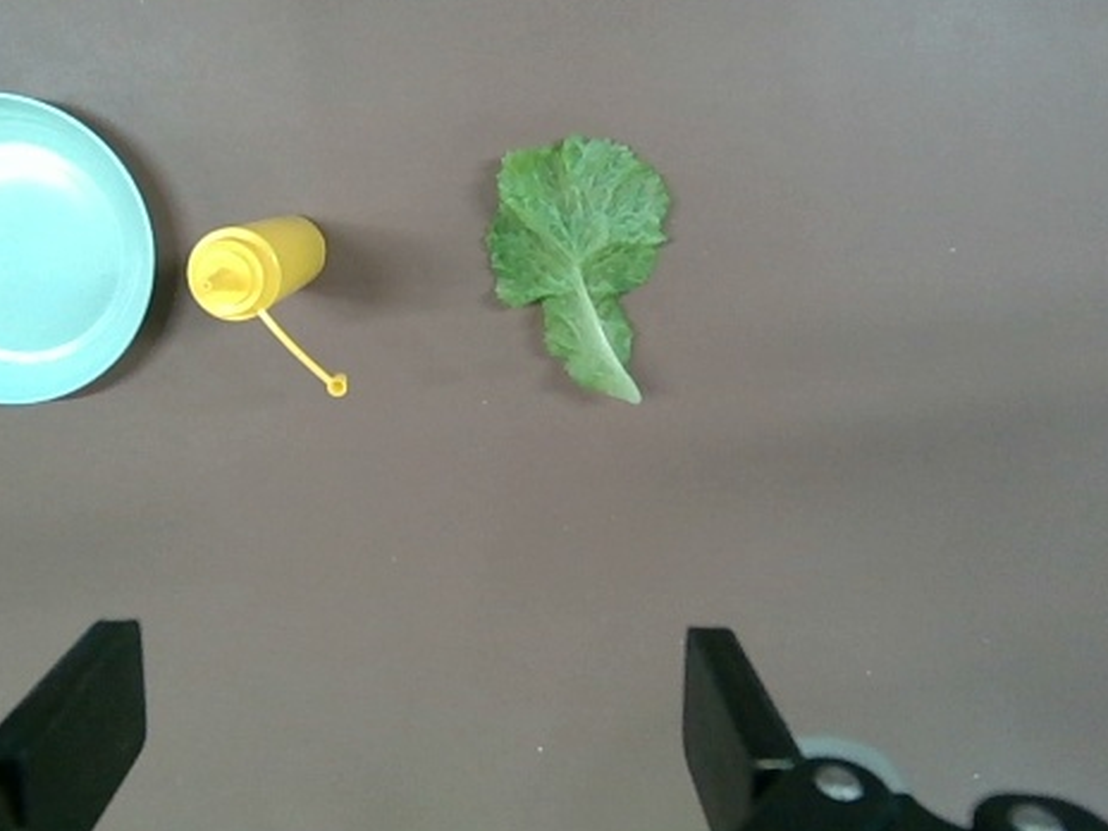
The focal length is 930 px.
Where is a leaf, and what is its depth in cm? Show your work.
Pixel: (576, 235)
Edges: (558, 357), (591, 140)
Size in pixels = sqrt((591 - 558)**2 + (357 - 140)**2) = 219 px
True size ~ 14.0 cm
Depth = focal length * true size / size in pixels = 930 * 14.0 / 219 = 59.5 cm
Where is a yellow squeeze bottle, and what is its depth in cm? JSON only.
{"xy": [251, 266], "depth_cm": 45.7}
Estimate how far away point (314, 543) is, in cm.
64.2
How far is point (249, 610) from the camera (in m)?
0.651
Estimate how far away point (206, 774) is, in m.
0.674
